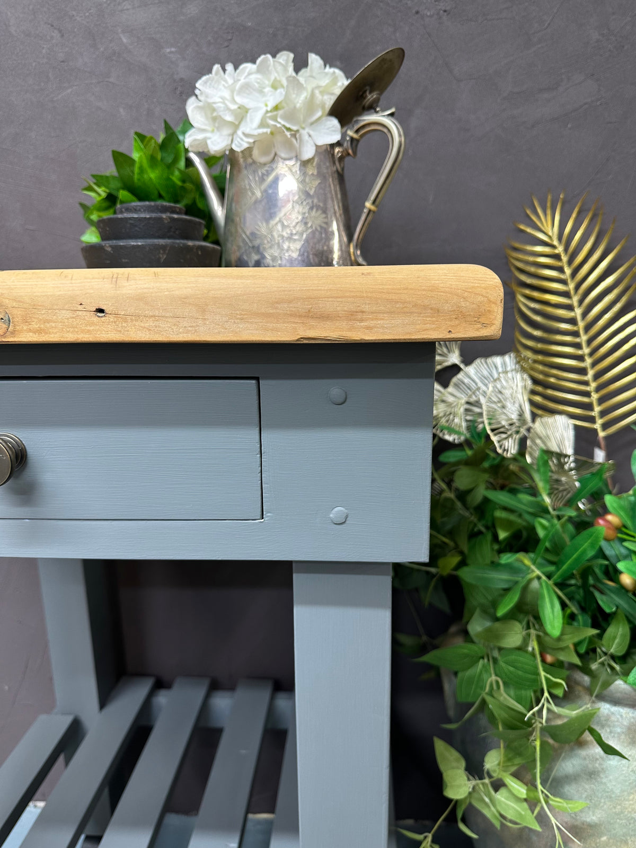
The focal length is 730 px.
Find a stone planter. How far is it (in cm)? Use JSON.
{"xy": [151, 240], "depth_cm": 67.1}
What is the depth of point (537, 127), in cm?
97.4
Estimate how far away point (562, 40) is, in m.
0.946
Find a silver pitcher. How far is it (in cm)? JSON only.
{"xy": [297, 203], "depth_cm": 72.1}
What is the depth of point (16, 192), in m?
1.059
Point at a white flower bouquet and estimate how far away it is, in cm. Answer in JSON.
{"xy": [265, 108], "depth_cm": 69.7}
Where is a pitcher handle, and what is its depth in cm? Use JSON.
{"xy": [385, 169], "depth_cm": 75.1}
